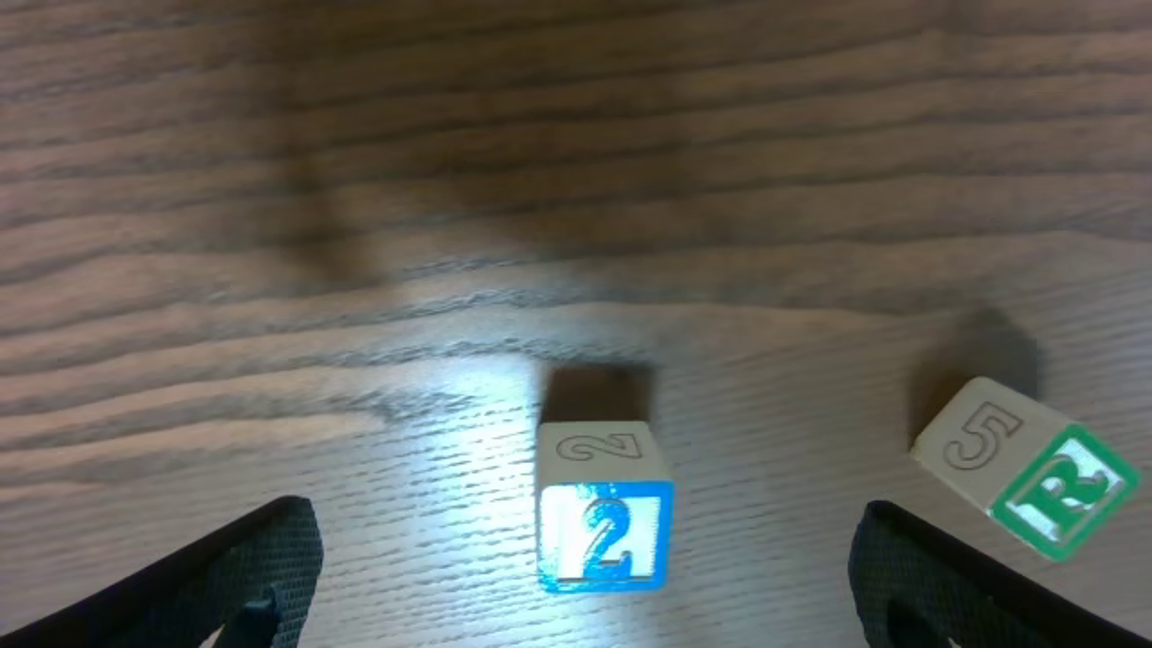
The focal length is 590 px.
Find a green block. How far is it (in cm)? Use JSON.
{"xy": [1077, 479], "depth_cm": 13.9}
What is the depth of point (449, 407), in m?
0.151
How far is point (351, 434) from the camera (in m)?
0.151
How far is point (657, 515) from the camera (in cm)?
13.0
